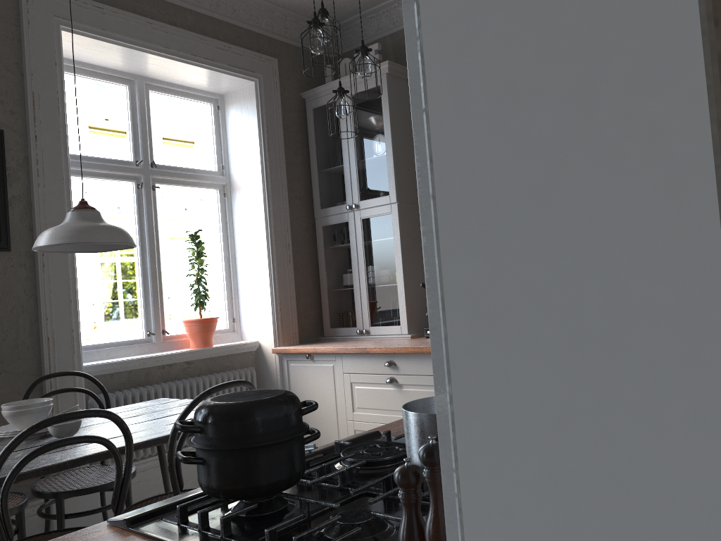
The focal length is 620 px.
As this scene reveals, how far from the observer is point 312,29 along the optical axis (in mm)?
2848

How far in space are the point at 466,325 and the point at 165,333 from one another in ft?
13.5

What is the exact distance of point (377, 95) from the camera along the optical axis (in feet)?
14.3

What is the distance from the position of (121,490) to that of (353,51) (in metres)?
3.96

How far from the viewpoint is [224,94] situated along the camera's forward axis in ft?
15.4

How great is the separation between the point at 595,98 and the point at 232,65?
4.34 metres

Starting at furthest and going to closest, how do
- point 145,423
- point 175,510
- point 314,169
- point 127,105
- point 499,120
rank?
point 314,169 > point 127,105 > point 145,423 > point 175,510 > point 499,120

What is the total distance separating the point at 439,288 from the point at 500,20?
17cm

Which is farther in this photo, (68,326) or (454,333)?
(68,326)

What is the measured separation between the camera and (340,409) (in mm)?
4019

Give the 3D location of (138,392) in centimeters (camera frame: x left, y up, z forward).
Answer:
(150, -74, 376)

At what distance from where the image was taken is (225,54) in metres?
4.27

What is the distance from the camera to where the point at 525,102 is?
370 millimetres

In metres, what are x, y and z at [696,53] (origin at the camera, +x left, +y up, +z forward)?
(-0.15, 0.11, 0.31)

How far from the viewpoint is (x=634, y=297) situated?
13.1 inches

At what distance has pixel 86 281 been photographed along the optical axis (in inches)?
291

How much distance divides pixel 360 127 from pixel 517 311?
13.9ft

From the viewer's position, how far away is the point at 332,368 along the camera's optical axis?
406 cm

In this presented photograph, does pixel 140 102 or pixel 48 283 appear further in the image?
pixel 140 102

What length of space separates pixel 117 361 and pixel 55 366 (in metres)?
0.48

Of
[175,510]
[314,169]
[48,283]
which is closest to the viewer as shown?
[175,510]

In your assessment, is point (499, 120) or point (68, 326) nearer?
point (499, 120)

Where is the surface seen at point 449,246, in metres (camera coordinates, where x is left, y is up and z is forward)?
(-0.04, 0.02, 0.41)
